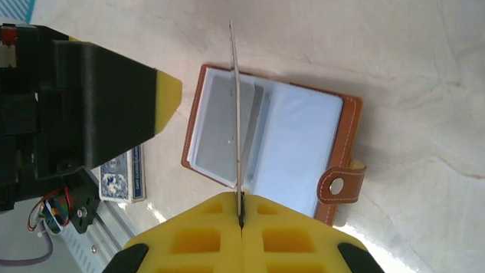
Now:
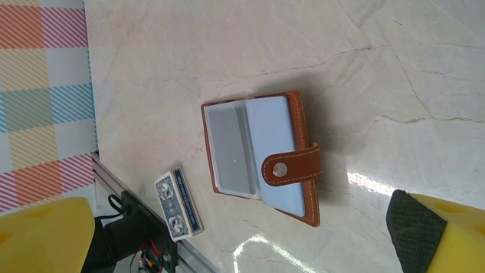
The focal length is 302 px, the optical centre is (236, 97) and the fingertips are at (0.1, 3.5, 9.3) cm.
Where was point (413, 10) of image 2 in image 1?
out of view
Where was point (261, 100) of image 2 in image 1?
[304, 91]
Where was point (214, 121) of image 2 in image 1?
[217, 89]
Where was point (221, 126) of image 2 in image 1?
[225, 97]
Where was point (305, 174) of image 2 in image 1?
[349, 196]
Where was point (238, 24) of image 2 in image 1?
out of view
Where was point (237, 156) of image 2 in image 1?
[235, 137]
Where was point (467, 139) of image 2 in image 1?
out of view
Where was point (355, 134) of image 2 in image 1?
[396, 165]
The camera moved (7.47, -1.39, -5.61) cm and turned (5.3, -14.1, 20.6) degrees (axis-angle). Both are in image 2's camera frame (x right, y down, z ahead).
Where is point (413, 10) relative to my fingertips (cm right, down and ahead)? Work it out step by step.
Same point in image 1: out of view, so can't triangulate
Depth by eye ≈ 17.7 cm
Right of the camera ≈ 10.5 cm
Down from the camera ≈ -5.2 cm
Offset = (right, down, depth) - fingertips = (10.5, -5.2, 17.7) - (0.1, 3.5, 9.3) = (10.4, -8.7, 8.4) cm
If I closed now, would that point be between the fingertips? no
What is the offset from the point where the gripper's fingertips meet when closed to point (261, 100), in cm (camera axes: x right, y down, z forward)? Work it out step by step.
Same point in image 1: (304, 91)
Lens distortion: small
Corrected for the turn = (304, 91) rotated by (-5.3, 14.1, -20.6) degrees = (385, 79)
Parallax in x = 385 - 261 = 124 px
Pixels from centre = 385 - 236 = 149 px
Depth = (focal length · move right - pixels from centre · move ahead) / parallax = (302 · 7.47 - 149 · (-5.61)) / 124 = (2255.94 - (-835.89)) / 124 = 3091.83 / 124 = 24.9 cm
Right of the camera = (x - centre x) · depth / focal length = (261 - 236) · 24.9 / 302 = 2.1 cm
Down from the camera = (y - centre y) · depth / focal length = (100 - 97) · 24.9 / 302 = 0.2 cm
Offset = (right, down, depth) - fingertips = (2.1, 0.2, 24.9) - (0.1, 3.5, 9.3) = (2.0, -3.3, 15.6) cm
If I closed now, would that point be between the fingertips? no
